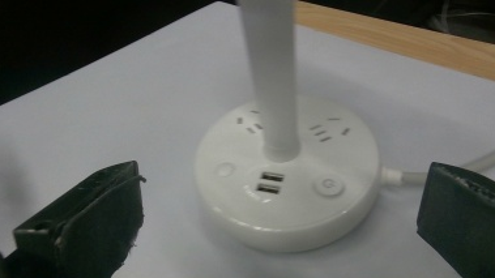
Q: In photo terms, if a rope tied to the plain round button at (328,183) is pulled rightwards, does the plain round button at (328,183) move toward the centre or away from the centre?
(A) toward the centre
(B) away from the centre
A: B
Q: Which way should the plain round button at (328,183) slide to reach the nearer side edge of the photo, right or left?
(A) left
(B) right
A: B
